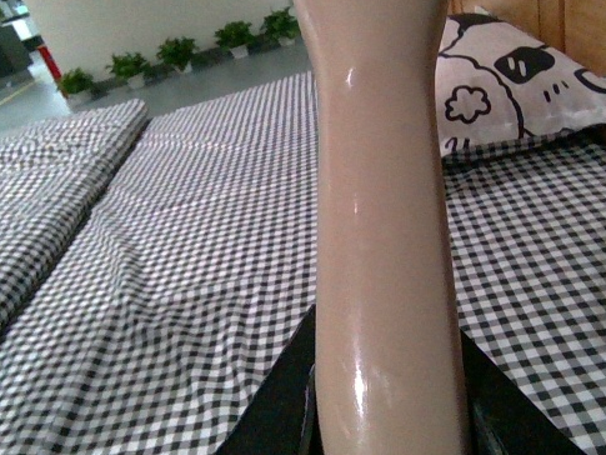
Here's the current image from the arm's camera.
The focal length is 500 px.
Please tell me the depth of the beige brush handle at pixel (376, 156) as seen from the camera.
The camera sees the beige brush handle at pixel (376, 156) at a depth of 8.9 centimetres.

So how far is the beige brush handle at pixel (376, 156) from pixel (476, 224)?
Pixel (476, 224) lies at a distance from the beige brush handle at pixel (376, 156) of about 63.4 centimetres.

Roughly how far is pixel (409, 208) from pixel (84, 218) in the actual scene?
Pixel (84, 218) lies at a distance from pixel (409, 208) of about 114.4 centimetres.

